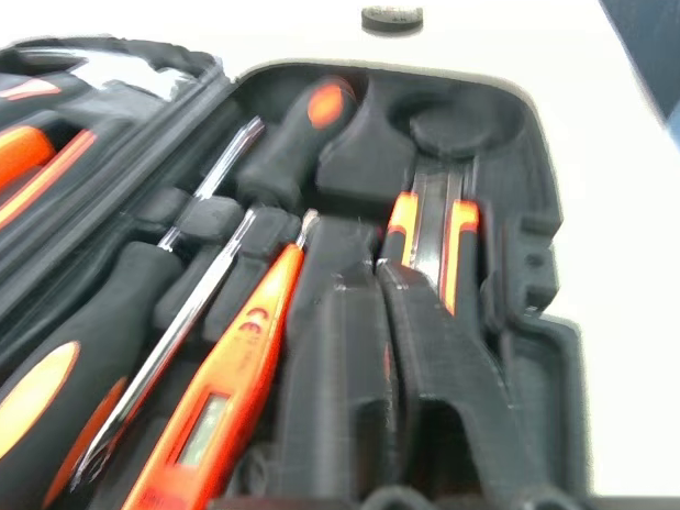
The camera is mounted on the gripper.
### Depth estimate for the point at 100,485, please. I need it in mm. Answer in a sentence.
It's about 98 mm away.

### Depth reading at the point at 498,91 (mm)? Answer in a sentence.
The camera is 197 mm from the point at 498,91.

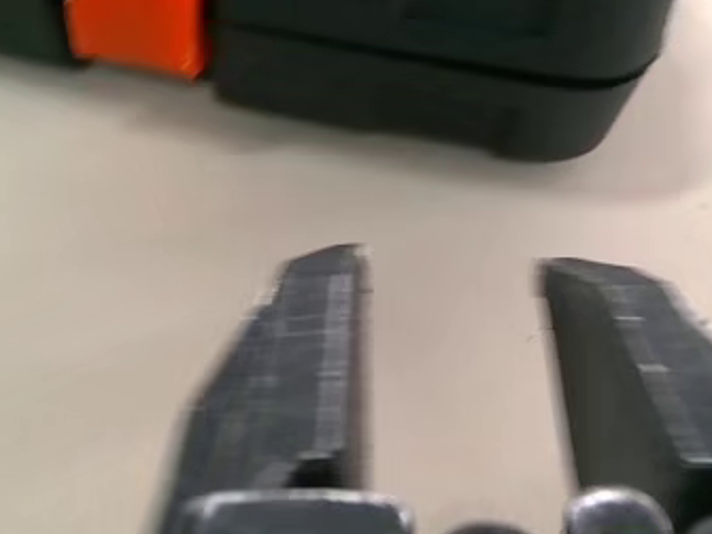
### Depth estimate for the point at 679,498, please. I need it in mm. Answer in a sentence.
It's about 68 mm away.

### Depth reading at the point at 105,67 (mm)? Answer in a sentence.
The camera is 208 mm from the point at 105,67.

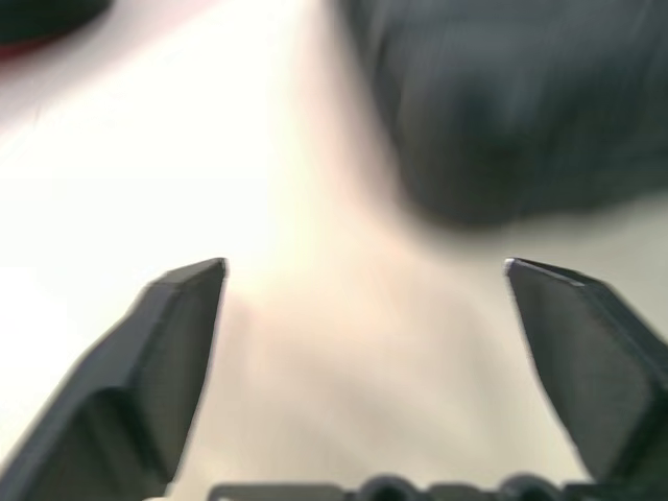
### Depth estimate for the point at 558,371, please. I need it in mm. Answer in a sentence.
It's about 80 mm away.

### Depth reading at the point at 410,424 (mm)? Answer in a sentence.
The camera is 108 mm from the point at 410,424.

